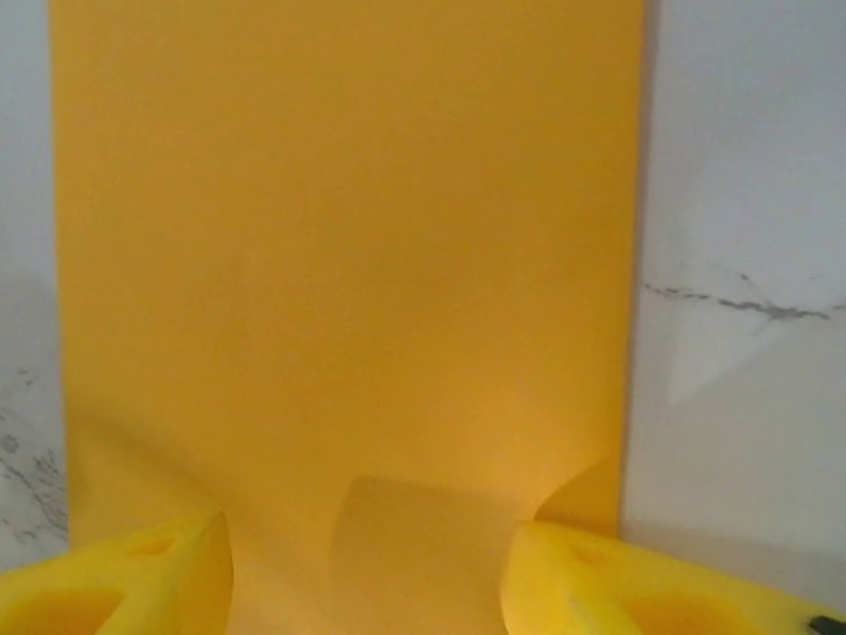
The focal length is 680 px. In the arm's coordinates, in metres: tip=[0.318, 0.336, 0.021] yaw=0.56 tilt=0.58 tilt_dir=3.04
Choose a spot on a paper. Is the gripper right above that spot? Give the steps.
Paper: at (337, 181)
Going straight down, the gripper lands at: (397, 531)
Gap right in the picture ≈ -0.009 m
Gap up in the picture ≈ 0.051 m
Picture right, in the arm's axes = (cos(yaw), sin(yaw)) = (cos(0.56), sin(0.56)) = (0.847, 0.531)
Picture up, in the arm's axes = (-sin(yaw), cos(yaw)) = (-0.531, 0.847)
Move = gap right × picture right + gap up × picture up = -0.009 × (0.847, 0.531) + 0.051 × (-0.531, 0.847) = (-0.035, 0.038) m
Goal = tip + move = (0.318, 0.336) + (-0.035, 0.038) = (0.283, 0.374) m
Length of the move = √((-0.035)² + 0.038²) = 0.052 m
Lined up (within 0.02 m)? 0.052 ≥ 0.02, so no
